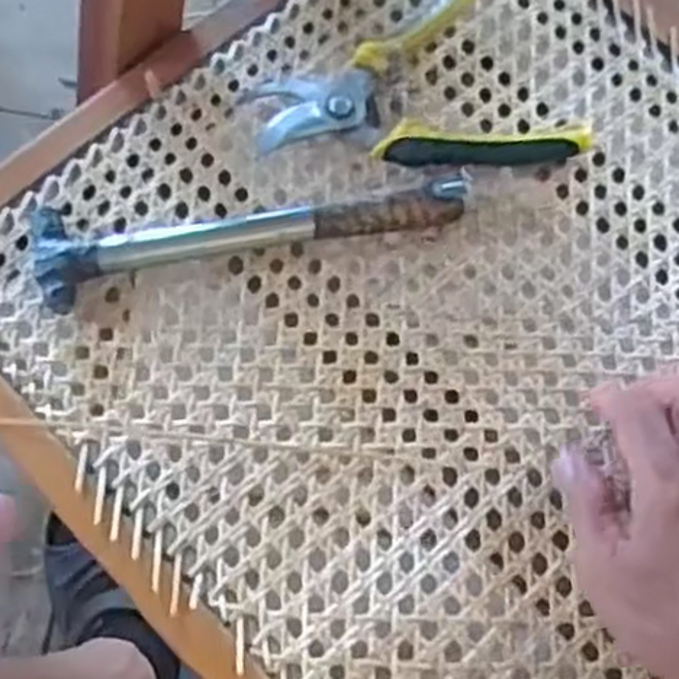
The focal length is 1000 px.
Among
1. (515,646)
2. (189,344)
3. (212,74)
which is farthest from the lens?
(212,74)

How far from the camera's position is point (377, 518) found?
0.492m

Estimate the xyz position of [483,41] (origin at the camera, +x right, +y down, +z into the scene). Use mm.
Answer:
(86, -176, 606)

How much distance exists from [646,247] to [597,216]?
0.105 ft

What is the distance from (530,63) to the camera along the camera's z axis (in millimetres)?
604

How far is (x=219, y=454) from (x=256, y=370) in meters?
0.049

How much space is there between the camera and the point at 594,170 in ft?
1.887

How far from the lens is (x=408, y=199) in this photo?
0.540 meters

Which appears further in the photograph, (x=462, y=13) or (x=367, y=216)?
(x=462, y=13)

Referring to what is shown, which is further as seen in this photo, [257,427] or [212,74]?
[212,74]

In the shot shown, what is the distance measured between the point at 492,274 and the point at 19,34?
795mm

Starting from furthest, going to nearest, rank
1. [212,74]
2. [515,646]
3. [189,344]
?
[212,74]
[189,344]
[515,646]

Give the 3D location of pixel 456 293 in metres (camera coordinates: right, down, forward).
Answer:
(0.063, -0.024, 0.543)

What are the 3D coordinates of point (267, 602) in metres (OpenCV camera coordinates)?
(-0.035, 0.128, 0.475)

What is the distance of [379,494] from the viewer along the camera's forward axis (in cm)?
49.8

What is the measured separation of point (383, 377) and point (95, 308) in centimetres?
15.9

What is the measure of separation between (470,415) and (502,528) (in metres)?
0.061

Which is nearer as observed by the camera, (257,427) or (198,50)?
(257,427)

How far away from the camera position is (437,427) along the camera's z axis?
0.513 m

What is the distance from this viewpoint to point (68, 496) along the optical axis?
49.2cm

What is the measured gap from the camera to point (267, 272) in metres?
0.547

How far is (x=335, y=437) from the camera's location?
1.668ft

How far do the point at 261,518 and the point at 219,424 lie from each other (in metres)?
0.055
